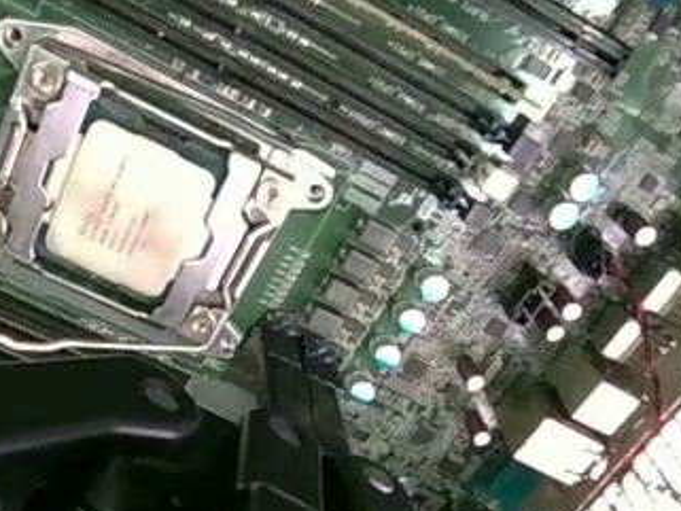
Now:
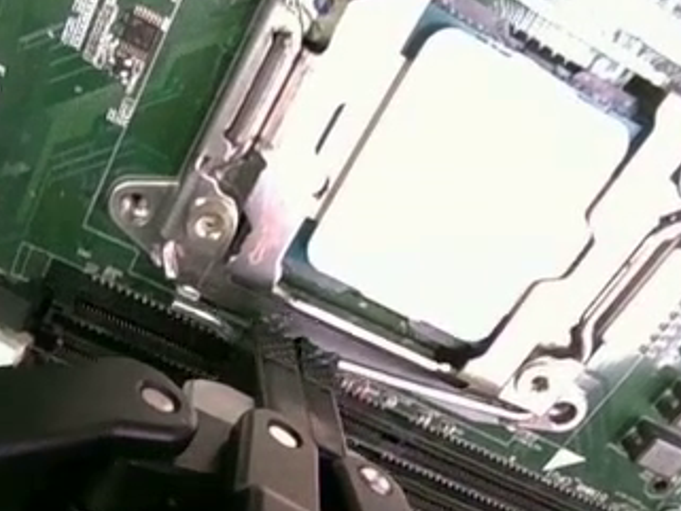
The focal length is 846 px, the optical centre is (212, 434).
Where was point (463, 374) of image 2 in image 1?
[155, 318]
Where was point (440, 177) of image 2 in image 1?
[113, 199]
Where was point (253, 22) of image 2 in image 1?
[4, 116]
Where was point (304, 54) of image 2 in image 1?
[28, 132]
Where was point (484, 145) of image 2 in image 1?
[134, 182]
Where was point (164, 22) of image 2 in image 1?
out of view
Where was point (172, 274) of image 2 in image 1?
out of view
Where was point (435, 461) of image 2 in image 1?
hidden
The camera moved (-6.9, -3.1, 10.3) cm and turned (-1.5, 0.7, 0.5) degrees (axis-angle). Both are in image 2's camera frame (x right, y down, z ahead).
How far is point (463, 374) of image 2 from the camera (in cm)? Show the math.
Match in image 1: (155, 318)
Lens distortion: small
Without the rotation = (155, 318) rotated by (1.5, -0.7, -0.5) degrees = (143, 296)
Disparity in x = 143 - 463 = -320 px
Pixels from centre = 143 - 212 = -69 px
Depth = (focal length * move right - pixels from centre * move ahead) / disparity = (846 * (-6.9) - (-69) * 10.3) / (-320) = (-5837.4 - (-710.7)) / (-320) = -5126.7 / (-320) = 16.0 cm
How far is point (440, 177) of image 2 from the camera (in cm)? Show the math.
Match in image 1: (113, 199)
Lens distortion: small
Without the rotation = (113, 199) rotated by (1.5, -0.7, -0.5) degrees = (100, 176)
Disparity in x = 100 - 440 = -340 px
Pixels from centre = 100 - 212 = -112 px
Depth = (focal length * move right - pixels from centre * move ahead) / disparity = (846 * (-6.9) - (-112) * 10.3) / (-340) = (-5837.4 - (-1153.6)) / (-340) = -4683.8 / (-340) = 13.8 cm
